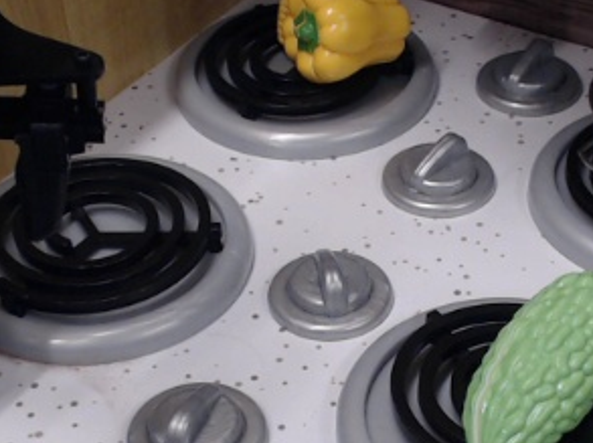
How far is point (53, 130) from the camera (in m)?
0.387
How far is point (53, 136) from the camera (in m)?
0.388
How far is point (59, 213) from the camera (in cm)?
41.6
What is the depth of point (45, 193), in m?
0.406
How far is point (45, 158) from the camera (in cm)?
39.5
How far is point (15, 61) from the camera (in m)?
0.382
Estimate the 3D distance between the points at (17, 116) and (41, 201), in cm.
3.0
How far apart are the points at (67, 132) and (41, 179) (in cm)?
1.7
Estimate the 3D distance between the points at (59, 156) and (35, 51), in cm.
3.3
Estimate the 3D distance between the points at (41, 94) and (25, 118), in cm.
1.0
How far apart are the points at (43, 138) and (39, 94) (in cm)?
1.5
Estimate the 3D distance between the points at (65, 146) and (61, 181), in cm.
1.2
